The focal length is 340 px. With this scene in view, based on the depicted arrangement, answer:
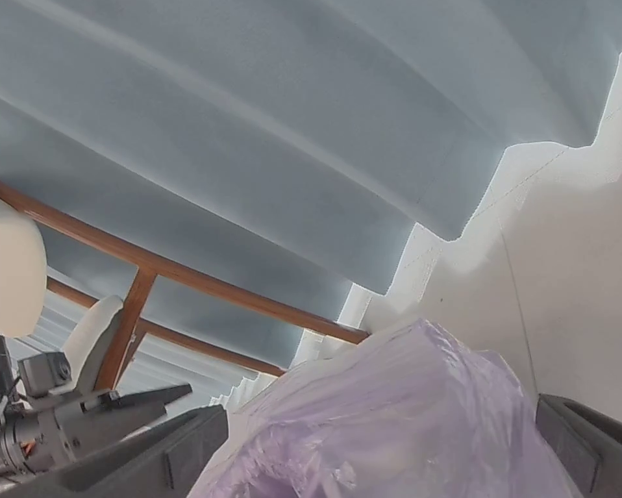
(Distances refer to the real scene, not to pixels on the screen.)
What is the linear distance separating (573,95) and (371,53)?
9.02 inches

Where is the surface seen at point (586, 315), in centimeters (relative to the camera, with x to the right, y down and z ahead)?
(25.8, 6.6, 24.6)

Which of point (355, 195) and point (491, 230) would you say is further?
point (355, 195)

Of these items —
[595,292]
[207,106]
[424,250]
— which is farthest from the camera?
[424,250]

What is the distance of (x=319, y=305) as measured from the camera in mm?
677

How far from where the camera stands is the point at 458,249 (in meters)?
0.47

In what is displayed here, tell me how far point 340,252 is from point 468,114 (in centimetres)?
28.5

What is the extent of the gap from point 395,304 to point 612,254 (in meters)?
0.36

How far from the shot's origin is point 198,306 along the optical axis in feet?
2.41

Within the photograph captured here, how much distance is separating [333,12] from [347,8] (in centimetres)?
1.7

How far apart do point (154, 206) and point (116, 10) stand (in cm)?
33.2

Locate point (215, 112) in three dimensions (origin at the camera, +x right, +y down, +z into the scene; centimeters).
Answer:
(-13.8, -18.7, 44.9)

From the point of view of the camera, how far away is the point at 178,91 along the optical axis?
431 mm

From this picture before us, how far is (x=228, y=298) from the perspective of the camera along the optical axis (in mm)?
533

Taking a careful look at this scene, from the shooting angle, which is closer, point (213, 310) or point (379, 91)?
point (379, 91)

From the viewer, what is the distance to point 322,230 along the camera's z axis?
52.7cm

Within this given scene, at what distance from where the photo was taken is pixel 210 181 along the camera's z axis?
0.48 meters

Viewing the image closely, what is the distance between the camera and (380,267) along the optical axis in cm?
55.2

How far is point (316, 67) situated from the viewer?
340 mm

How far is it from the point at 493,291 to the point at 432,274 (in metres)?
0.13

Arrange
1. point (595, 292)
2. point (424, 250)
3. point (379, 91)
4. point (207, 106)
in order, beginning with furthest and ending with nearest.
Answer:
point (424, 250)
point (207, 106)
point (379, 91)
point (595, 292)

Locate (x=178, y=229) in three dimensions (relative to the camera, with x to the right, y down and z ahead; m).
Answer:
(-0.237, -0.034, 0.597)

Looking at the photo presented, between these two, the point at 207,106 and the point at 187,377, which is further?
the point at 187,377
